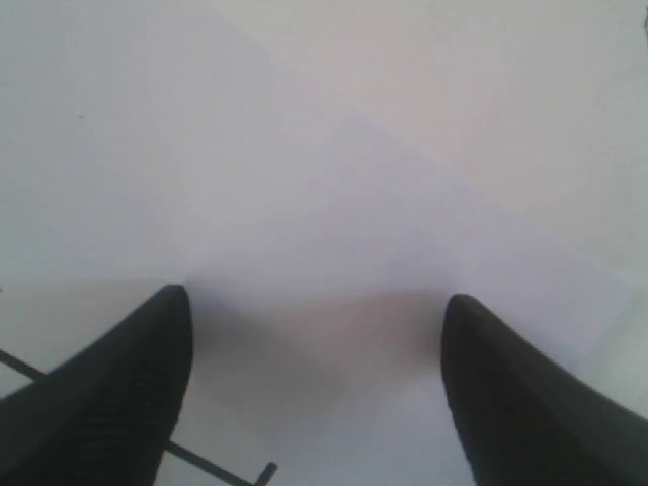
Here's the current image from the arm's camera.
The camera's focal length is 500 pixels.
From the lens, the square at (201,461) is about 0.128 m away.
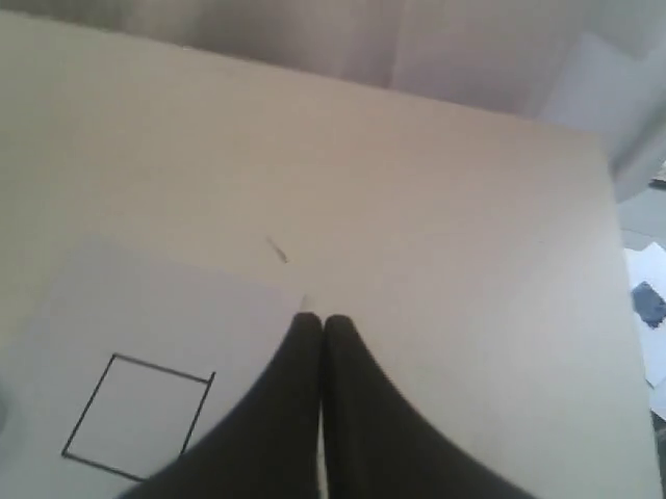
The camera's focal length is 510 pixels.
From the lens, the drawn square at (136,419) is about 0.404 m away.
